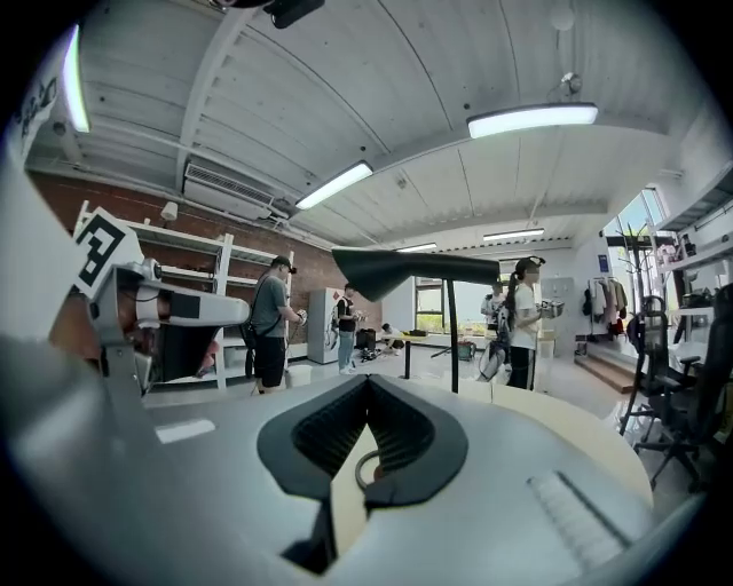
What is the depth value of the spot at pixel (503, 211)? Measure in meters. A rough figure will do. Its depth is about 2.36 m.
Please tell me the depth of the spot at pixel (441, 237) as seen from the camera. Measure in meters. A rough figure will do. 3.76 m or so.
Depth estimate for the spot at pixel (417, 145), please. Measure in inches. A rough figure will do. I'd say 55 in.
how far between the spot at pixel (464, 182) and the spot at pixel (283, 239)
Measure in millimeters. Around 3144 mm.
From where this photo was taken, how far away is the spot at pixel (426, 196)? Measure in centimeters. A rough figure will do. That's 235 cm.
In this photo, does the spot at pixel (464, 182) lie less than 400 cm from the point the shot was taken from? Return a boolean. True
